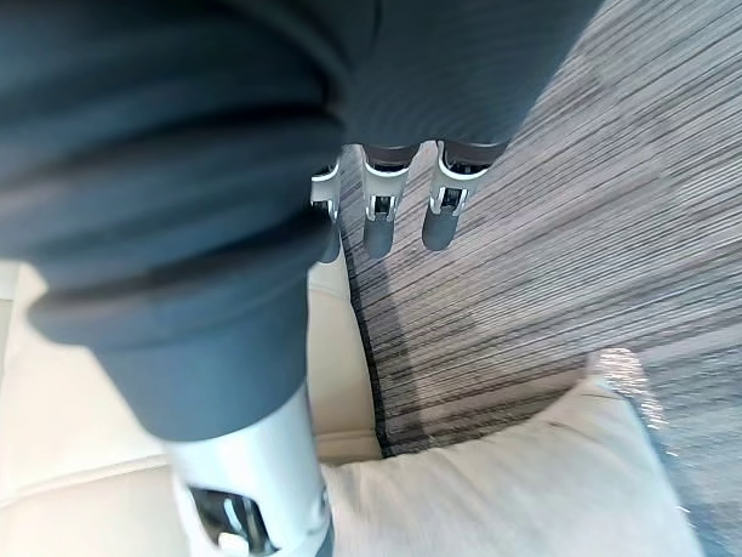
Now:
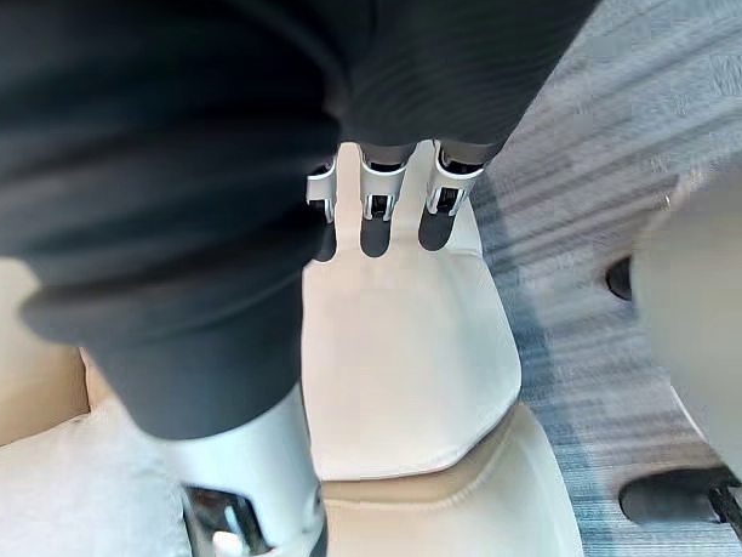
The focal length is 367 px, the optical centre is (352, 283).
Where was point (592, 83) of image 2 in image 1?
[493, 221]
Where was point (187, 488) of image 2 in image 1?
on the gripper
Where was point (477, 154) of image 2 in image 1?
on the gripper
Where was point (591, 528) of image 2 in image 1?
out of view
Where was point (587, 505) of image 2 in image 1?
out of view
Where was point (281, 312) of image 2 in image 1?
on the gripper
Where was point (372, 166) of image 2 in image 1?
on the gripper
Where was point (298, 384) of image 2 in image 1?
on the gripper
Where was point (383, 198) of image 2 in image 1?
on the gripper
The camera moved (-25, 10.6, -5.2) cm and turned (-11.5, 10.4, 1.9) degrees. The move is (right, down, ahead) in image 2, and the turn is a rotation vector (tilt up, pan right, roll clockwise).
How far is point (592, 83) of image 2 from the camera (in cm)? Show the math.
Same point in image 1: (493, 221)
Lens distortion: small
Corrected for the turn = (493, 221) rotated by (11.5, -10.4, -1.9) degrees = (423, 143)
Shift in x = 423 - 592 = -169 px
Pixels from centre = 423 - 352 = 71 px
Depth = (focal length * move right - pixels from centre * move ahead) / shift = (367 * (-25) - 71 * (-5.2)) / (-169) = (-9175 - (-369.2)) / (-169) = -8805.8 / (-169) = 52.1 cm
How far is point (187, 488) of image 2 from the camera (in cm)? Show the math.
Same point in image 1: it moves with the camera, so can't triangulate
Depth by eye ~ 7.6 cm
